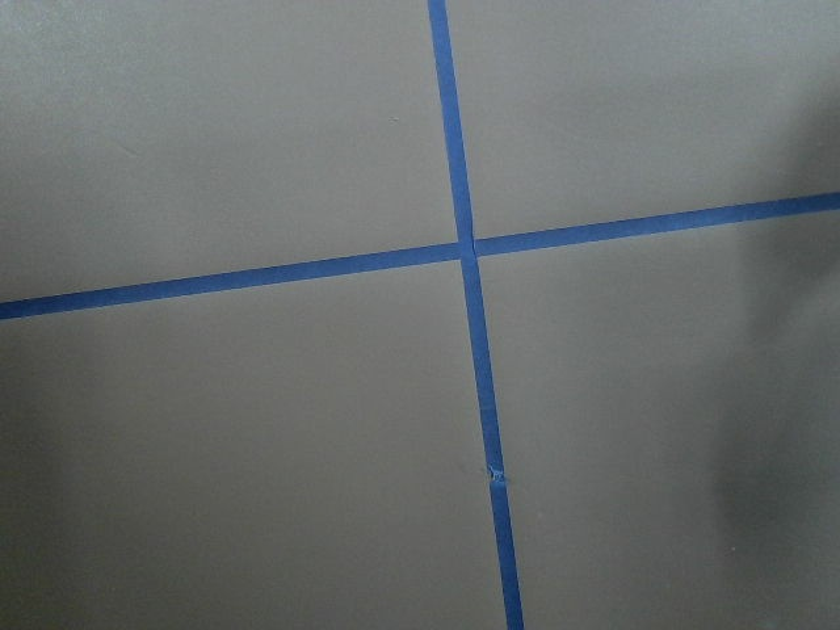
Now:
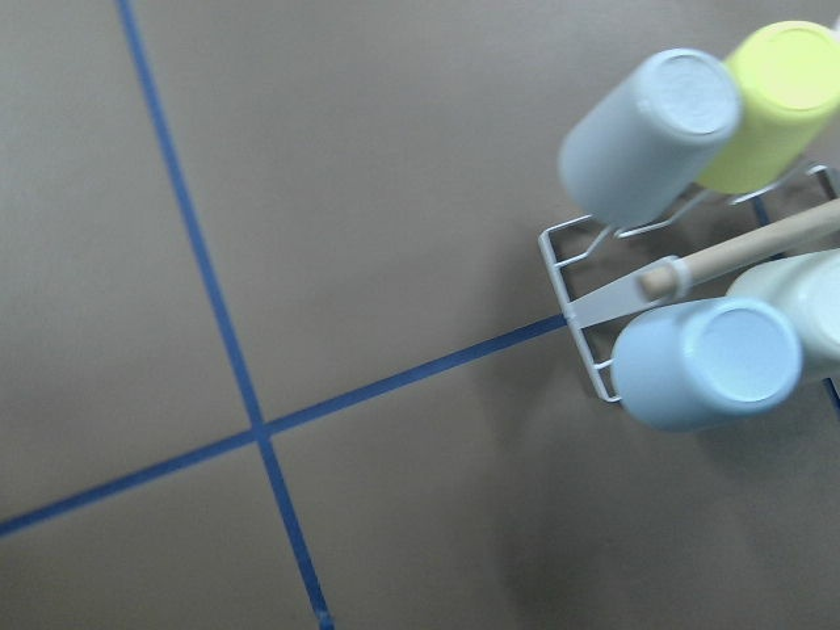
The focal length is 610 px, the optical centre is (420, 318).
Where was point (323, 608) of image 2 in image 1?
[498, 466]
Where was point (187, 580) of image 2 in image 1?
[349, 400]
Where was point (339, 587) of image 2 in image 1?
[521, 448]
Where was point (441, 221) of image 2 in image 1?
[754, 31]
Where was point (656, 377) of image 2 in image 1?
out of view
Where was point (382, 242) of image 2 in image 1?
[672, 42]
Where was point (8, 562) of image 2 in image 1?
[150, 332]
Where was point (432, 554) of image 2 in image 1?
[638, 437]
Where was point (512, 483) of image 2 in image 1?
[755, 379]
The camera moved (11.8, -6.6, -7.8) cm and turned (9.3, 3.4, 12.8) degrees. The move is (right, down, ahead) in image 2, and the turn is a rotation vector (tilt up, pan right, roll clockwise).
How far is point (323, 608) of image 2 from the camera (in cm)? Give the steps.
In image 1: (498, 466)
Lens distortion: small
Corrected for the turn = (498, 466) rotated by (-9.3, -3.4, -12.8) degrees = (508, 555)
Shift in x = 508 - 323 = 185 px
Pixels from centre = 508 - 420 = 88 px
Depth = (focal length × move right - pixels from centre × move ahead) / shift = (610 × 11.8 - 88 × (-7.8)) / 185 = (7198 - (-686.4)) / 185 = 7884.4 / 185 = 42.6 cm
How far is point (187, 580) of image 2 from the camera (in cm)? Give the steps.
In image 1: (349, 400)
Lens distortion: small
Corrected for the turn = (349, 400) rotated by (-9.3, -3.4, -12.8) degrees = (341, 523)
Shift in x = 341 - 187 = 154 px
Pixels from centre = 341 - 420 = -79 px
Depth = (focal length × move right - pixels from centre × move ahead) / shift = (610 × 11.8 - (-79) × (-7.8)) / 154 = (7198 - 616.2) / 154 = 6581.8 / 154 = 42.7 cm
